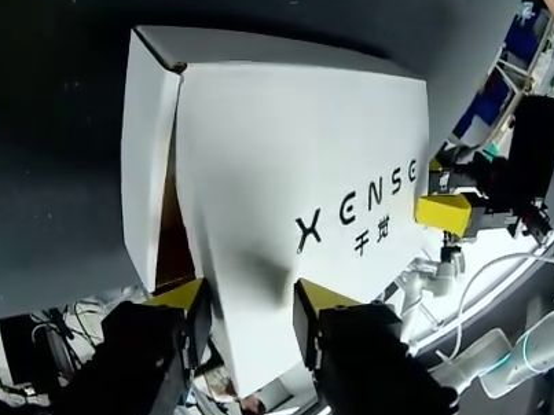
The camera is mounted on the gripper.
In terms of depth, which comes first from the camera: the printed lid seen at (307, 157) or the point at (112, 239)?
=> The printed lid seen at (307, 157).
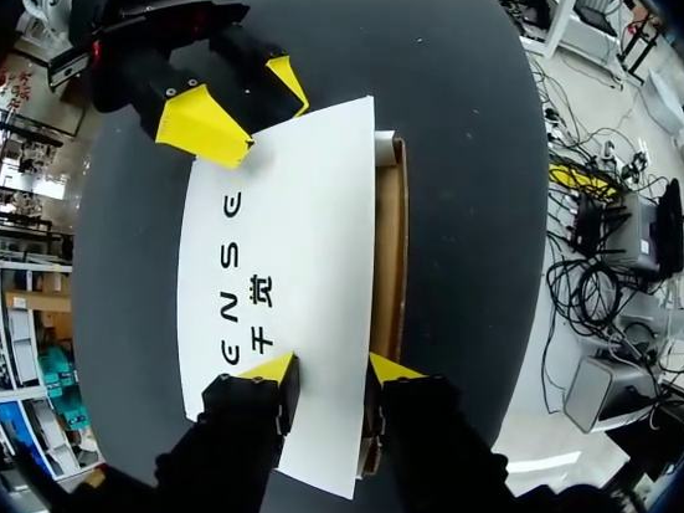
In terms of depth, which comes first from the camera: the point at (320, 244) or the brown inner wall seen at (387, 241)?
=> The point at (320, 244).
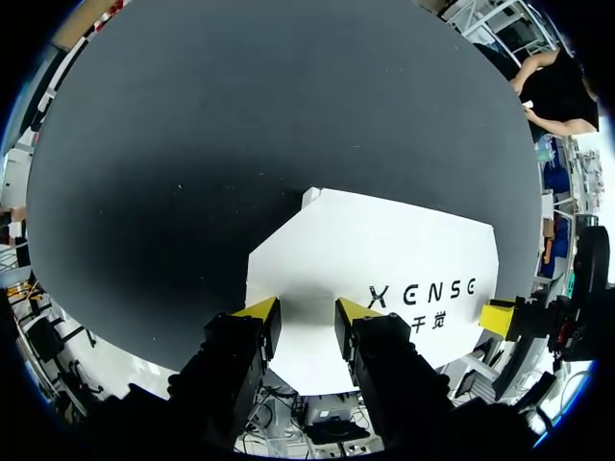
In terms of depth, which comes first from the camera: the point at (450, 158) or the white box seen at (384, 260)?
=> The white box seen at (384, 260).
